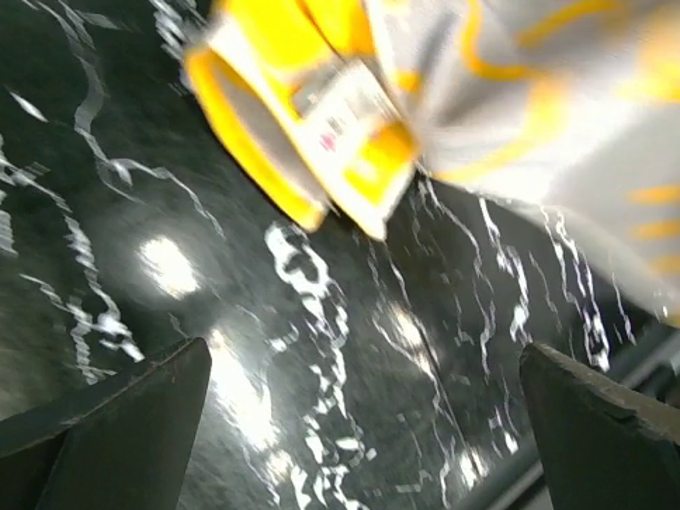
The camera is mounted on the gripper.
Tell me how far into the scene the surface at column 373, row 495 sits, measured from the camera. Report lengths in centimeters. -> It's roughly 30.4 cm from the lens.
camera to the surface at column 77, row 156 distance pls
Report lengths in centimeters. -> 24.1 cm or so.
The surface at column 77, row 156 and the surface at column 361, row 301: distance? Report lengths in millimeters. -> About 153 mm.
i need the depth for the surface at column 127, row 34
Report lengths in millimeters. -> 251 mm or so.
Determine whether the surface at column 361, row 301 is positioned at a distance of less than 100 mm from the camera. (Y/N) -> N
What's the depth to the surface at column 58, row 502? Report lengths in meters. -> Approximately 0.080 m.
